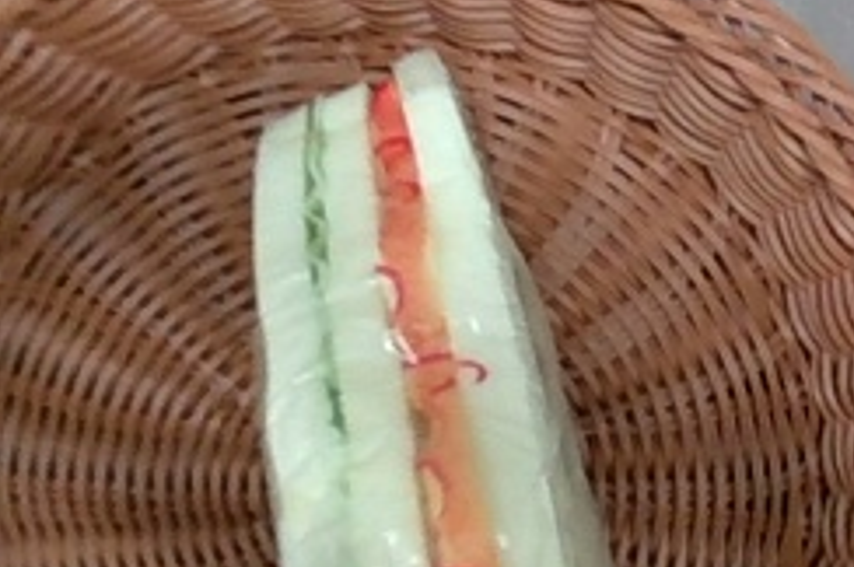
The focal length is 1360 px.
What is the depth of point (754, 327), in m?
0.335
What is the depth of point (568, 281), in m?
0.328
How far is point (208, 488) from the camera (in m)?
0.334
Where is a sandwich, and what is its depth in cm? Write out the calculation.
Position in the image: (407, 418)
Opposite edges: (266, 471), (564, 405)
Span in the image = √((564 - 266)² + (471 - 405)²) = 305 px
Real span ≈ 5.5 cm
Distance = focal length · real span / span in the image = 1360 · 5.5 / 305 = 24.5 cm
